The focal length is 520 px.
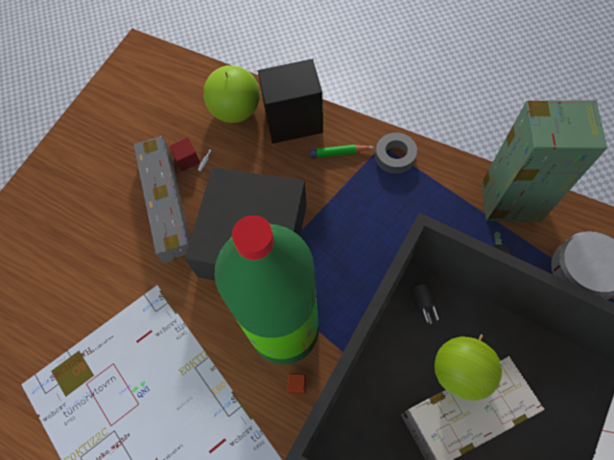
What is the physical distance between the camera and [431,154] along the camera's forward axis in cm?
76.5

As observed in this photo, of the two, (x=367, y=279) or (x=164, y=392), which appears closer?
(x=164, y=392)

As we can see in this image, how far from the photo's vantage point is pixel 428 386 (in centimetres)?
63.0

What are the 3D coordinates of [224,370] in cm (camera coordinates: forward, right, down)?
(64.9, -10.4, 17.7)

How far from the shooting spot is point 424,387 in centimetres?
63.0

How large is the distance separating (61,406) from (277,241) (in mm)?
421

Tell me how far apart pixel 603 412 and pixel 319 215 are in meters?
0.415

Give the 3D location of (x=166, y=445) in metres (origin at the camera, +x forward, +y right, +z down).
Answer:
(0.615, -0.169, 0.259)

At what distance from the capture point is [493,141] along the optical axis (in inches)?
59.19

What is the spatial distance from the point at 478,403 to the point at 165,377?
37.1cm

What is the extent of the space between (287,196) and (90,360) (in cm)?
33.2

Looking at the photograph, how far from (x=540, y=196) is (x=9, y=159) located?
1506 millimetres

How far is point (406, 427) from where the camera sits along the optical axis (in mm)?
612

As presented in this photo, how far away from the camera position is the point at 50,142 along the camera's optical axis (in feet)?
2.629

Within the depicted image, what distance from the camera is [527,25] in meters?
1.672

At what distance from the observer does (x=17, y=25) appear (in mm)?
1773

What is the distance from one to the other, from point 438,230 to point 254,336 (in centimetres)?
23.6

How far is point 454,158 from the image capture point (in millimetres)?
761

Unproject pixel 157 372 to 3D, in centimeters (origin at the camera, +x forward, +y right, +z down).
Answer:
(65.0, -19.0, 18.1)
